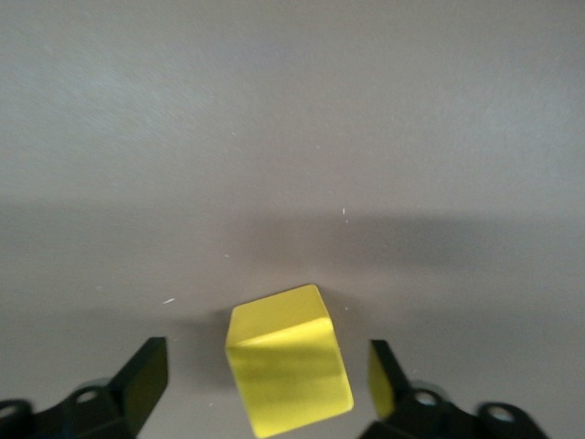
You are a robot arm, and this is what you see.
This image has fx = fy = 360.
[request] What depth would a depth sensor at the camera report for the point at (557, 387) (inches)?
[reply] about 8.8 in
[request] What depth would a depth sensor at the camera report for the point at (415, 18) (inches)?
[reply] about 7.4 in
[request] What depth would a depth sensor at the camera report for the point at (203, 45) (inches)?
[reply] about 7.2 in
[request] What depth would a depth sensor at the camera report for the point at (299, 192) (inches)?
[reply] about 7.8 in
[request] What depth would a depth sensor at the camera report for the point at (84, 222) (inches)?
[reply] about 7.7 in
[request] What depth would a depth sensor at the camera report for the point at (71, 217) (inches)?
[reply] about 7.6 in
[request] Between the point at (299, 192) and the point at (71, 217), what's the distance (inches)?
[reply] about 5.0 in
